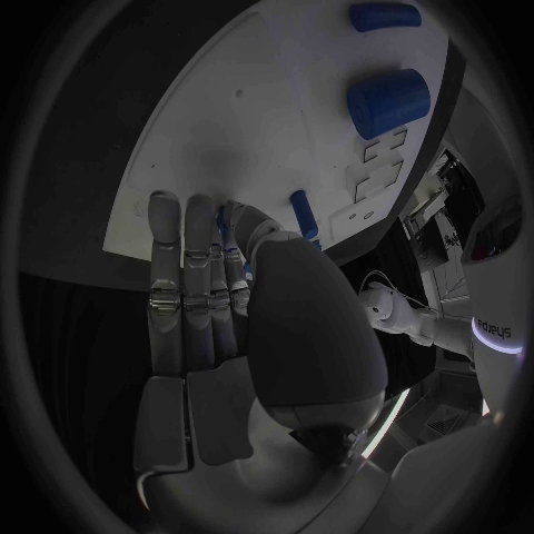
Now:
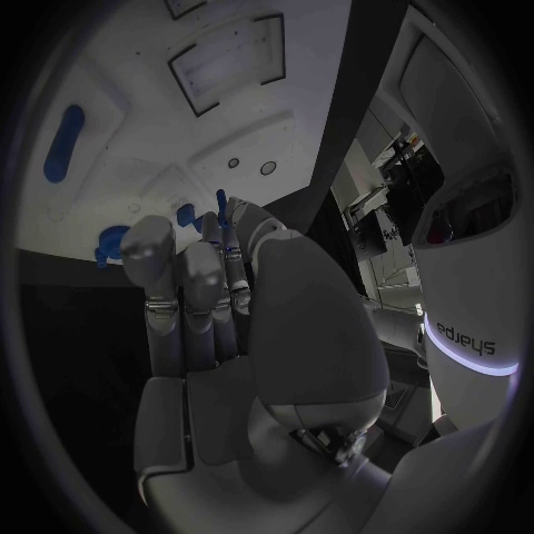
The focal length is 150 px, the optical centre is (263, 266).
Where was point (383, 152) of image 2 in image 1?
[438, 160]
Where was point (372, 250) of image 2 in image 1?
[434, 260]
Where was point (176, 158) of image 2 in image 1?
[325, 215]
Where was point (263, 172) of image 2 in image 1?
[363, 217]
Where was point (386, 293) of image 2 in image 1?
[449, 305]
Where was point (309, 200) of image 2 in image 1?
[383, 225]
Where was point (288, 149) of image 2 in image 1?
[381, 203]
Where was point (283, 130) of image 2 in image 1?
[381, 195]
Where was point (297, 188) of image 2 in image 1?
[378, 220]
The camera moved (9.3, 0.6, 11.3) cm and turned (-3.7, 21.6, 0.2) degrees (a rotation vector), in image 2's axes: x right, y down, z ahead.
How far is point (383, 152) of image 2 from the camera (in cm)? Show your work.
Match in image 1: (438, 160)
Lens distortion: too large to triangulate
Estimated depth ≈ 66.6 cm
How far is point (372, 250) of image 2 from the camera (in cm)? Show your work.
Match in image 1: (434, 260)
Lens distortion: too large to triangulate
Estimated depth ≈ 131.2 cm
